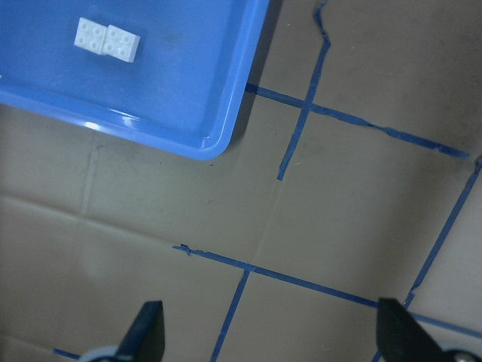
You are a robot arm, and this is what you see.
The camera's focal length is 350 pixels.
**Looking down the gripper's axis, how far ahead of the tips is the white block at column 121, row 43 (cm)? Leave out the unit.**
26.7

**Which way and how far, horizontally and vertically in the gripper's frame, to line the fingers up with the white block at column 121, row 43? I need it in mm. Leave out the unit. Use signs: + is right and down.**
(-153, -189)

